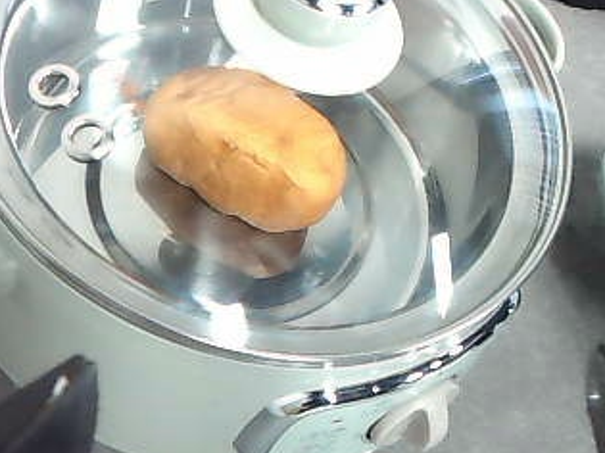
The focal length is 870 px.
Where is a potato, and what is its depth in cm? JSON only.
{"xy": [229, 135], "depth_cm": 36.4}
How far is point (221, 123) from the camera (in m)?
0.36
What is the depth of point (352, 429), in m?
0.32
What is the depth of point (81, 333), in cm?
28.5
